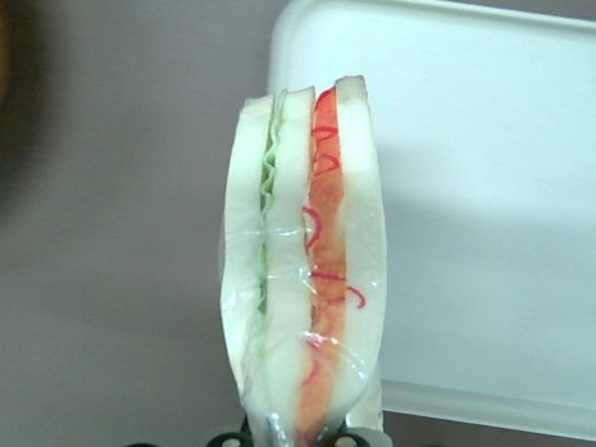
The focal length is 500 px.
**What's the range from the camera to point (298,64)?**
30.1 cm

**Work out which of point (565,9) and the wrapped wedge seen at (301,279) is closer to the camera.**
The wrapped wedge seen at (301,279)

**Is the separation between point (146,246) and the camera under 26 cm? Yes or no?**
No

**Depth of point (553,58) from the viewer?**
27.9 cm

